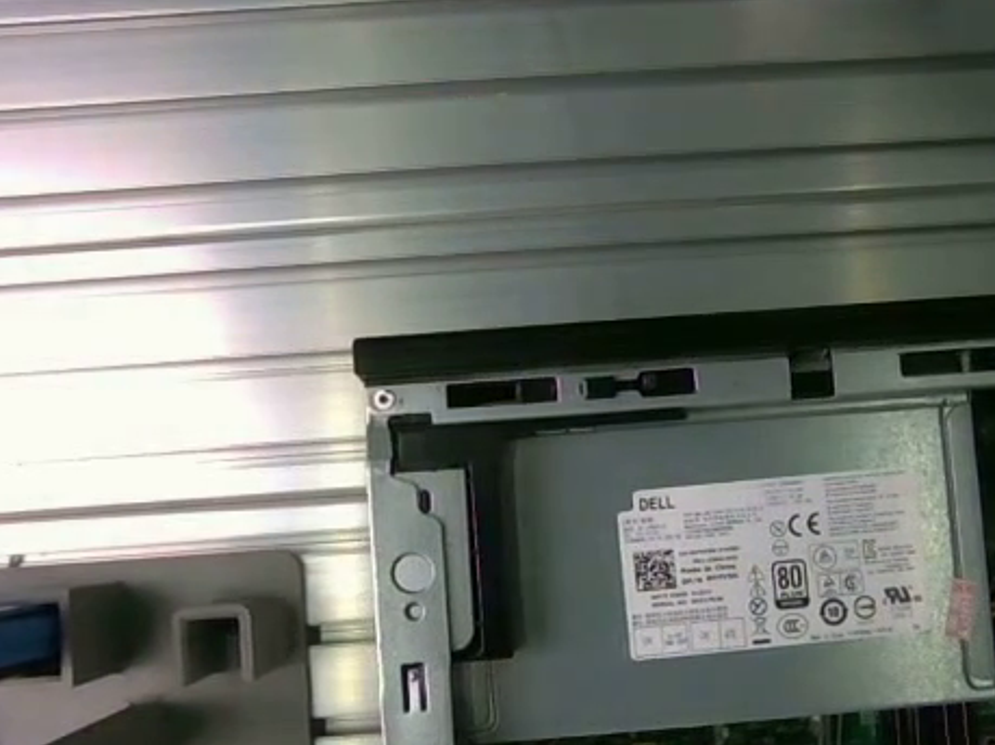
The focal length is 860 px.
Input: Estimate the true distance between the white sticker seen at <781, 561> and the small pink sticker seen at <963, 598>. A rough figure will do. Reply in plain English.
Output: The distance from the white sticker seen at <781, 561> to the small pink sticker seen at <963, 598> is 5 centimeters.
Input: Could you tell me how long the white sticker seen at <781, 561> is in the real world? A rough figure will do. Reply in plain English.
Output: The longest visible dimension of the white sticker seen at <781, 561> is 8 centimeters.
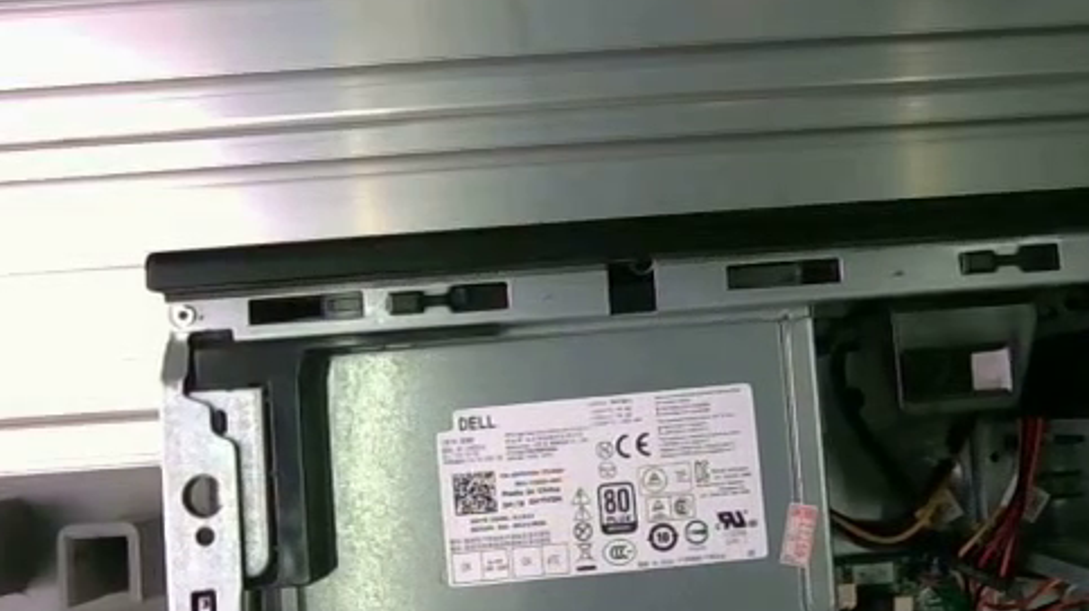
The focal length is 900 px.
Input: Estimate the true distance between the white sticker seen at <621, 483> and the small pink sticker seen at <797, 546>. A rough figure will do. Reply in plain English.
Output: The distance from the white sticker seen at <621, 483> to the small pink sticker seen at <797, 546> is 5 centimeters.
